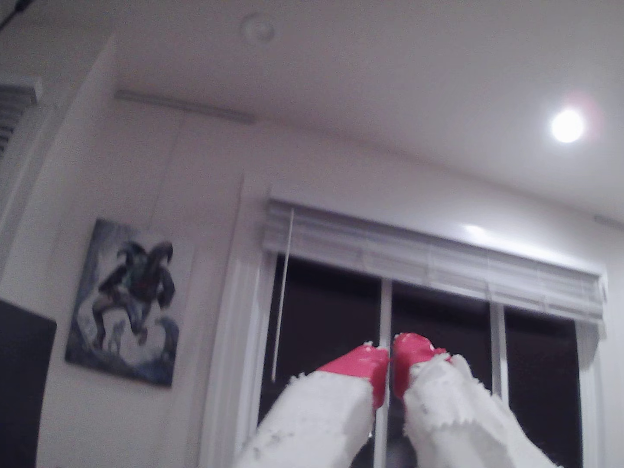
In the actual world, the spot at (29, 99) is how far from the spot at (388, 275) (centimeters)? about 161.5 centimeters
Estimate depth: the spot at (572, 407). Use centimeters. about 205.0 centimeters
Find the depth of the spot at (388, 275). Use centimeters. about 209.1 centimeters
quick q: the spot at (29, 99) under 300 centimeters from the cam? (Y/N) Y
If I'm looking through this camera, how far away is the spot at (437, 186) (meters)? about 2.357 meters
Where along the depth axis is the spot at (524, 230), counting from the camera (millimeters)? about 2351 millimeters
